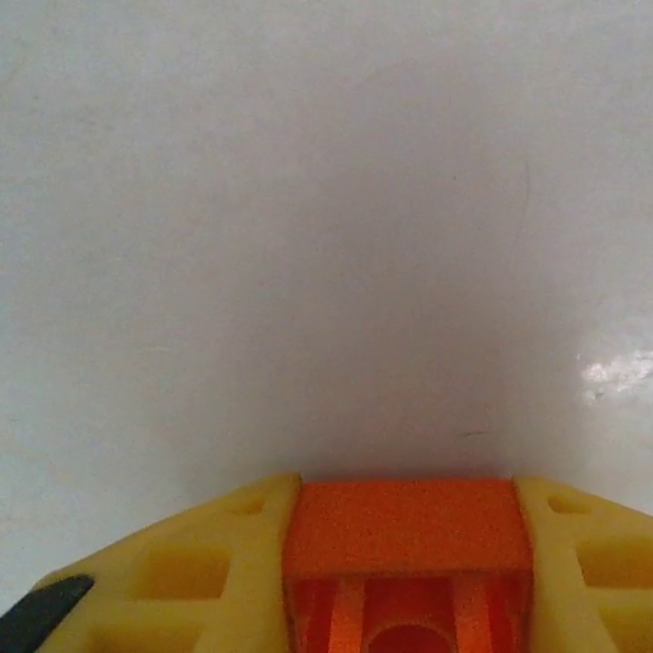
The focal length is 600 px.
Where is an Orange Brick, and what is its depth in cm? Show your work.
Location: (407, 540)
Edge pixels: (283, 565), (531, 565)
Apparent size = 531 − 283 = 248 px
Actual size ≈ 2.8 cm
Depth = focal length × actual size / apparent size = 600 × 2.8 / 248 = 6.8 cm
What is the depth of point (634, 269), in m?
0.088
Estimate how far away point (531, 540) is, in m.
0.071
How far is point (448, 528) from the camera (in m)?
0.076
